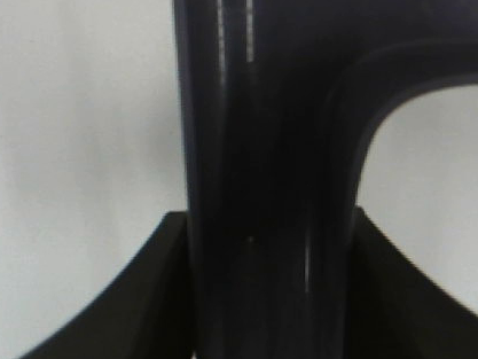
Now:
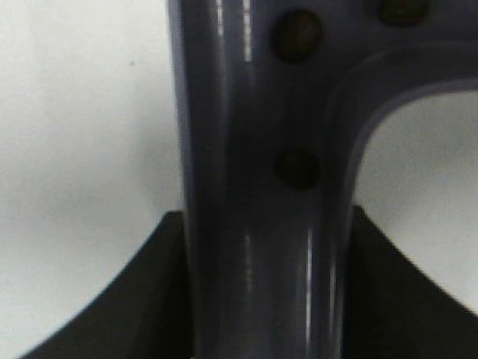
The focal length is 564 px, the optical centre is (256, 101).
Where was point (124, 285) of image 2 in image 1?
on the gripper
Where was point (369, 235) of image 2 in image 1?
on the gripper
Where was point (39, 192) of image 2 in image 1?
hidden
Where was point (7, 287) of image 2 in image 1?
out of view
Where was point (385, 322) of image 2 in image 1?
on the gripper
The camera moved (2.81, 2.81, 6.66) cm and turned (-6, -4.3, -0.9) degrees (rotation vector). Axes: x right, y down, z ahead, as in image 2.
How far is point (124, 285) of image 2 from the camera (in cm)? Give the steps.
In image 1: it moves with the camera, so can't triangulate
Estimated depth ≈ 8.7 cm
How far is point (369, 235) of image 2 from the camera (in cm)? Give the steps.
In image 1: it moves with the camera, so can't triangulate
Estimated depth ≈ 10.5 cm
